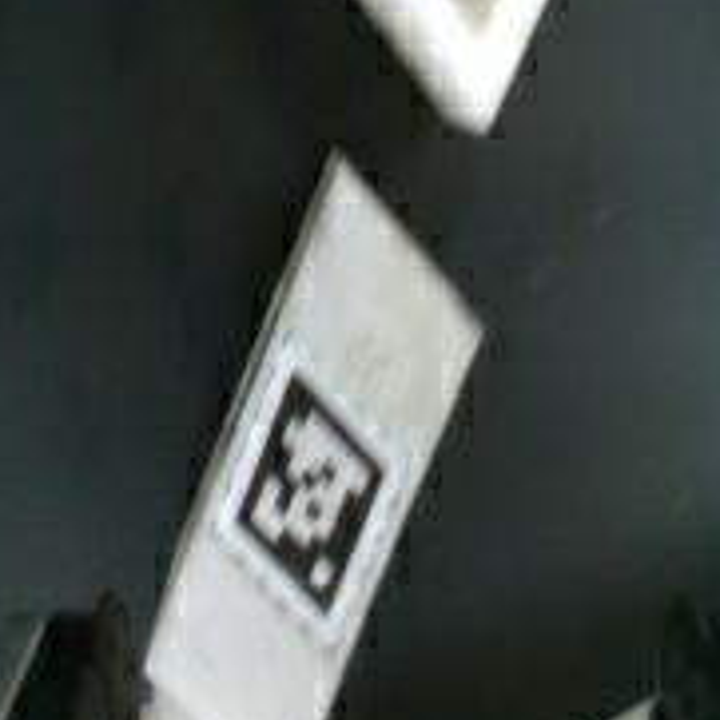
> Find the depth of the spot at pixel (x=113, y=196). [centimetres]
13.1 centimetres.
> For this image, determine the depth of the spot at pixel (x=41, y=105). [centimetres]
12.8 centimetres.
> What is the distance between the camera and the spot at pixel (x=670, y=113)? [centimetres]
13.8 centimetres.
> Camera-to-spot at pixel (x=260, y=224) range? [centimetres]
13.5 centimetres.
> If I'm looking through this camera, how far away is the spot at pixel (x=690, y=224)? [centimetres]
14.2 centimetres.
